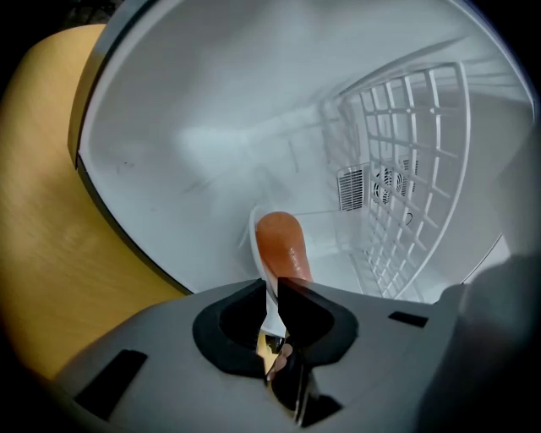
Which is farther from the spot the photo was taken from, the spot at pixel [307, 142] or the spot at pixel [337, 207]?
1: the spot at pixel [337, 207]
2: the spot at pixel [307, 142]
1
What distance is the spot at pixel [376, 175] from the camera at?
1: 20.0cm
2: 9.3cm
1
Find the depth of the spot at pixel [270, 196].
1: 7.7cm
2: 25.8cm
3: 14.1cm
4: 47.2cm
2
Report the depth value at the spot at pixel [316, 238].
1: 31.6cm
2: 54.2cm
1
